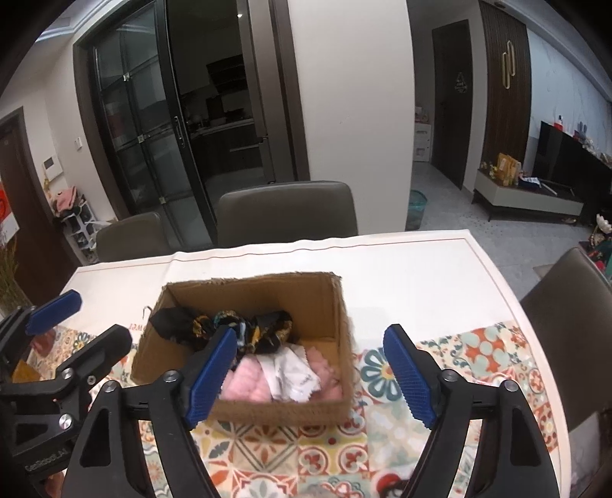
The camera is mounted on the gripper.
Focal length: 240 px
Locate a white cloth and estimate the distance from the camera (cm).
Answer:
column 290, row 371, 28 cm
